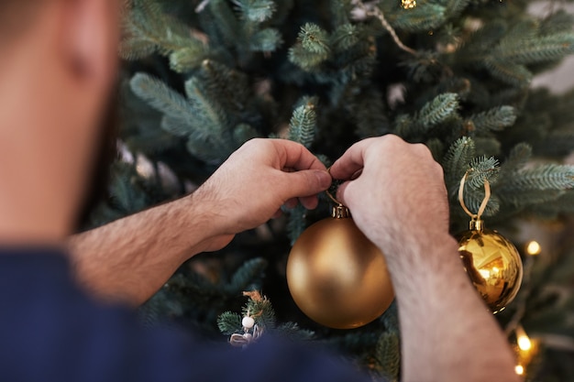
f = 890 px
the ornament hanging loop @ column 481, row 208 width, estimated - 2.9 cm
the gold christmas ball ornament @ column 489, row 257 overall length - 13.3 cm
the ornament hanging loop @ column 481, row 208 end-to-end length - 5.9 cm
